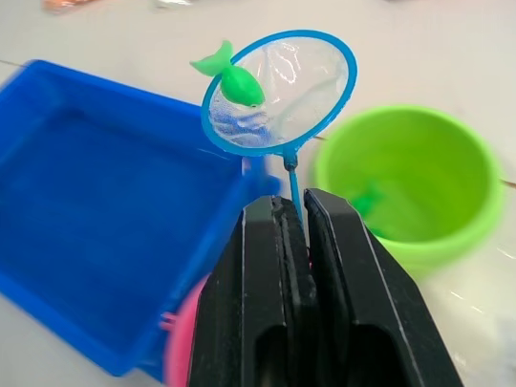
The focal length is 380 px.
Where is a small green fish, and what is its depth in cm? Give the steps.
Pixel: (234, 81)
Edge pixels: (212, 55), (249, 106)
Size in the image = sqrt((249 - 212)**2 + (106 - 55)**2) = 63 px
True size ~ 3.1 cm
Depth = focal length * true size / size in the image = 380 * 3.1 / 63 = 18.7 cm
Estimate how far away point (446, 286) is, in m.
0.260
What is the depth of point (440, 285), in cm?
26.1
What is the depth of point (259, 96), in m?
0.176
